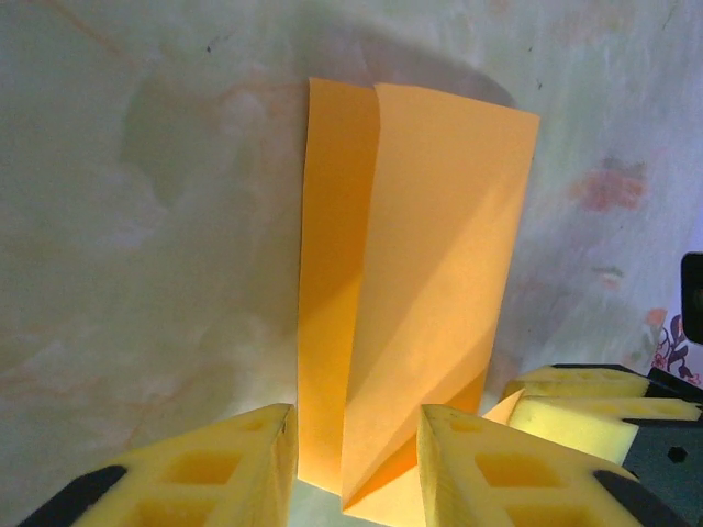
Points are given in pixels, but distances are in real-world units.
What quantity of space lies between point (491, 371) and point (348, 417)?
10.9cm

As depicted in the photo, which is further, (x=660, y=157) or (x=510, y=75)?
(x=660, y=157)

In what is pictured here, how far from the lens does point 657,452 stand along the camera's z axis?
0.143m

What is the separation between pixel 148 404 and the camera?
0.084 meters

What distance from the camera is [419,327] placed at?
4.95 inches

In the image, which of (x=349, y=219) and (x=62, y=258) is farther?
(x=349, y=219)

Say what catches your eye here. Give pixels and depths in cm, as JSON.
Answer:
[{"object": "paper", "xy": [439, 242], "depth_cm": 12.3}]

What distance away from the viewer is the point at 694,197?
19.73 inches

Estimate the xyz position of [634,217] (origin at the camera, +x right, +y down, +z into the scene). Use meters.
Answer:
(0.213, -0.034, 0.322)

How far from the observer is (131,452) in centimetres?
6.9

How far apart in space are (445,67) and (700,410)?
15.6cm

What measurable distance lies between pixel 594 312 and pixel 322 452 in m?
0.261

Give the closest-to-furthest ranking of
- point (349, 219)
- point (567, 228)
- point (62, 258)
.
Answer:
point (62, 258) → point (349, 219) → point (567, 228)

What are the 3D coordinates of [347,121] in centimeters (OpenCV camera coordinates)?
(-0.1, -3.1, 9.5)

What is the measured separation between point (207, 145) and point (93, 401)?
2.00 inches

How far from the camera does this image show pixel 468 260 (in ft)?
0.449

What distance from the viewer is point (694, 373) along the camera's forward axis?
582 mm

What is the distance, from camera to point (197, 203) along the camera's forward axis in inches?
3.22
